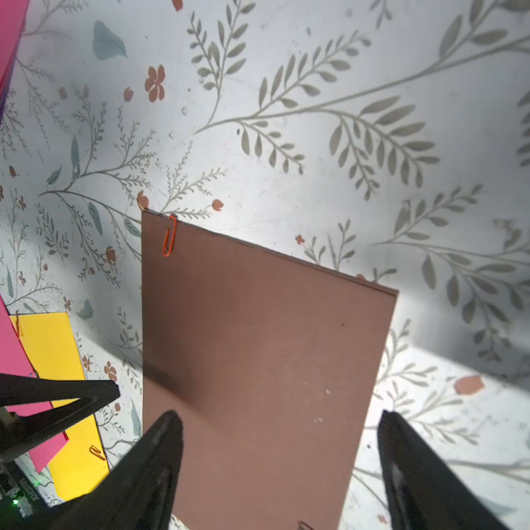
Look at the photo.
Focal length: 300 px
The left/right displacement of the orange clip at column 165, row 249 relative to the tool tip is seven centimetres to the left.
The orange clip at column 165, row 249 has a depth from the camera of seventeen centimetres.
